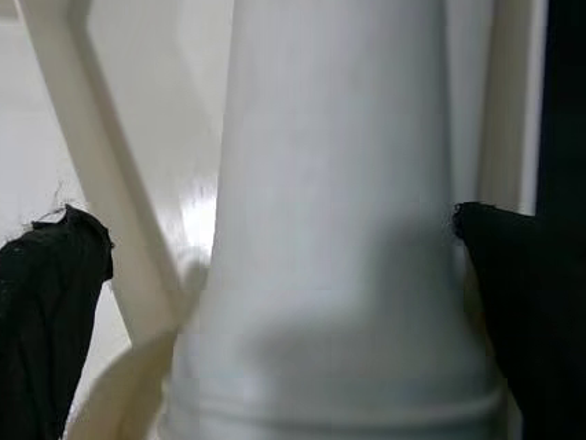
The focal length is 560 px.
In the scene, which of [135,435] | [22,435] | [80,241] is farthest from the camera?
[135,435]

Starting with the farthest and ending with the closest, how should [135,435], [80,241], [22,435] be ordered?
[135,435]
[80,241]
[22,435]

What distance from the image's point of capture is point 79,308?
0.284ft

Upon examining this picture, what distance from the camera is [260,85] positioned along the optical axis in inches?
3.97

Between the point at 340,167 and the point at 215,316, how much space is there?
0.032 meters

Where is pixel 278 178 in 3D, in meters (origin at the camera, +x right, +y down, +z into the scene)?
(-0.003, -0.007, 0.096)

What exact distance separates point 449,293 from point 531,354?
0.014 m

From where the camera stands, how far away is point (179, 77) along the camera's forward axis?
150 millimetres

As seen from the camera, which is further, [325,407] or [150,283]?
[150,283]

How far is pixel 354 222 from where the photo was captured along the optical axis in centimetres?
9.2

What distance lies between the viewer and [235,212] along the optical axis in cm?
9.9

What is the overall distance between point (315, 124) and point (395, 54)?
0.020 metres

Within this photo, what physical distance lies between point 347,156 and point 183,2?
0.085 m

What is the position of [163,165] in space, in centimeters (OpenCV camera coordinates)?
(-3.5, -1.5, 14.8)

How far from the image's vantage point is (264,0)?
0.336ft

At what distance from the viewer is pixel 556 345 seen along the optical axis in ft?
0.251

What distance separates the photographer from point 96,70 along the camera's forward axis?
0.152 meters

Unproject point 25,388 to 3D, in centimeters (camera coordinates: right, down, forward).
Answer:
(-3.4, 2.1, 7.0)

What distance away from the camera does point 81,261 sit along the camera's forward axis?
89mm

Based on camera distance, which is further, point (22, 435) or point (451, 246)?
point (451, 246)

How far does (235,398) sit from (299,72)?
5.5 cm

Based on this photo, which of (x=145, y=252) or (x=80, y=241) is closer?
(x=80, y=241)

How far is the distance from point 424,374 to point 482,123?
65mm
